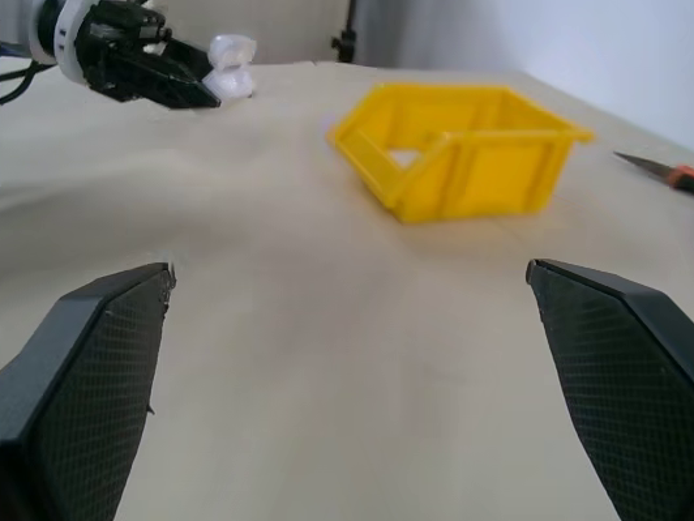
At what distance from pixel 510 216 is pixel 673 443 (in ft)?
1.390

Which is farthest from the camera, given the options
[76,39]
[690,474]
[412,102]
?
[412,102]

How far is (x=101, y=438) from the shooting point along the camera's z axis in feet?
0.221

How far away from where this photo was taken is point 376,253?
38.3 cm

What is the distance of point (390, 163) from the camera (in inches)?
16.04

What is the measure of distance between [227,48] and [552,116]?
303 millimetres

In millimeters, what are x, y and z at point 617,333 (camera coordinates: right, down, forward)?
(39, 10, 75)

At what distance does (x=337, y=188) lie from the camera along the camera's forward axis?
18.12 inches

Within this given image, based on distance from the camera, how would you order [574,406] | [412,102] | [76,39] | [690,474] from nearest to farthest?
[690,474] < [574,406] < [76,39] < [412,102]

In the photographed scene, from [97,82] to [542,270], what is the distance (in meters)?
0.338

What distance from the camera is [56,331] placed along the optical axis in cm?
6.7

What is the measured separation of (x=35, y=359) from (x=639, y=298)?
82mm

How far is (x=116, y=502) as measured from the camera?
72 millimetres

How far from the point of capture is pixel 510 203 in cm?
45.7

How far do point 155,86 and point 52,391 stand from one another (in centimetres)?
32.3

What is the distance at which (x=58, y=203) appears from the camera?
0.370 meters

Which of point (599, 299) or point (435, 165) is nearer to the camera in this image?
point (599, 299)

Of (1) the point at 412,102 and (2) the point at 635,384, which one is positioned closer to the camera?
(2) the point at 635,384

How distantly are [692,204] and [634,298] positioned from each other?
57.7cm

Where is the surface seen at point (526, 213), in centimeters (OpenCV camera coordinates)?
(16.4, -4.3, 47.5)

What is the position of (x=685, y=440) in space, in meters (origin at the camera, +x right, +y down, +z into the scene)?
(0.041, 0.022, 0.063)

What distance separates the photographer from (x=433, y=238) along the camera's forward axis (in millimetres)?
415
